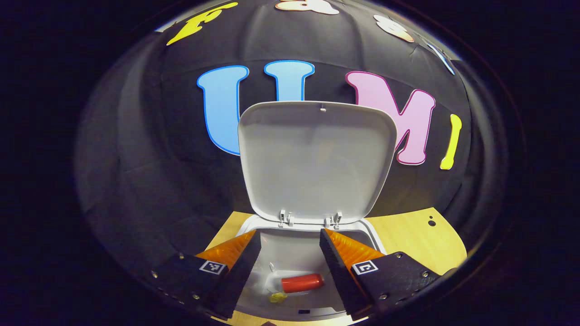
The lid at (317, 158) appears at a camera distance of 16 cm.
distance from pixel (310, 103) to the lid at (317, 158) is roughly 7 cm
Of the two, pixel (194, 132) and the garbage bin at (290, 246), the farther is pixel (194, 132).
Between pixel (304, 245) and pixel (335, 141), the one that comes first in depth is pixel (335, 141).
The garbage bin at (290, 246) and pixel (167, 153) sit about 56 cm from each other.
